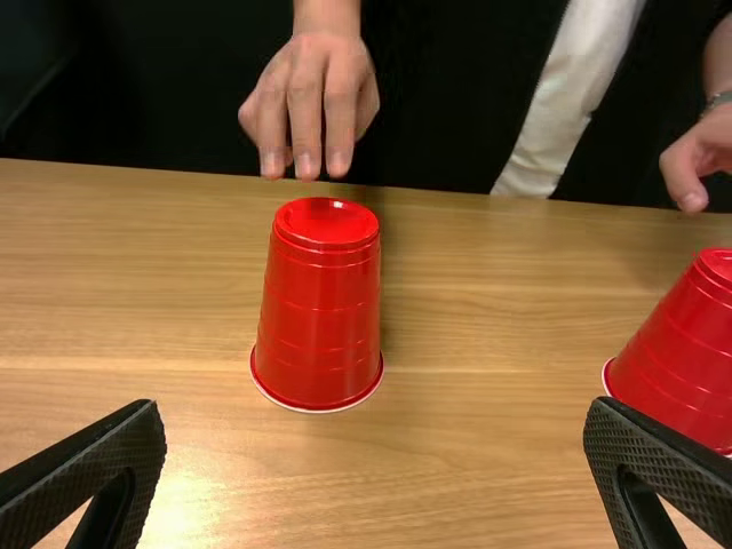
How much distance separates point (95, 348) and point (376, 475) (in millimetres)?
210

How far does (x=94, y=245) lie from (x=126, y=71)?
1.010 ft

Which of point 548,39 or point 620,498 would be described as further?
point 548,39

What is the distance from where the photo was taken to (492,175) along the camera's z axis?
0.65m

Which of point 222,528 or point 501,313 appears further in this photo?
point 501,313

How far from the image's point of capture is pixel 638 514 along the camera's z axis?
0.07 m

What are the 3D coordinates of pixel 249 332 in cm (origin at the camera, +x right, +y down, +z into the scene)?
(-9.1, 4.5, 33.9)

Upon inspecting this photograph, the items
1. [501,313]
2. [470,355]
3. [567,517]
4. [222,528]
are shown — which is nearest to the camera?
[222,528]

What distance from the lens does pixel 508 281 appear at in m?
0.45

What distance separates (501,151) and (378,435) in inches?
19.21

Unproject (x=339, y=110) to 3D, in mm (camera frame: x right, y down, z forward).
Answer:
(-18, -94, 258)

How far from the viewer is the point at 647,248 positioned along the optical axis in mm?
553

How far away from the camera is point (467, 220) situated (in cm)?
56.1

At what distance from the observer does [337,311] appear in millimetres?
252

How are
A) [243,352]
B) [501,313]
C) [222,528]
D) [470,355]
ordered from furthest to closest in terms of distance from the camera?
[501,313] > [470,355] > [243,352] > [222,528]

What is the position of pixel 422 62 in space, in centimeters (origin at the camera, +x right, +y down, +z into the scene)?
(6.9, -27.3, 57.9)

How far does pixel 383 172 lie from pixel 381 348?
373 millimetres

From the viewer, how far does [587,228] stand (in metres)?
0.59

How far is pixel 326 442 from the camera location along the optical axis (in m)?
0.27

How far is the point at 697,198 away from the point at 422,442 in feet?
0.94

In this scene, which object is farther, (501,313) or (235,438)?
(501,313)

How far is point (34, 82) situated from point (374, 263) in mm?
607

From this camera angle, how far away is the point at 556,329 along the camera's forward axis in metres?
0.39
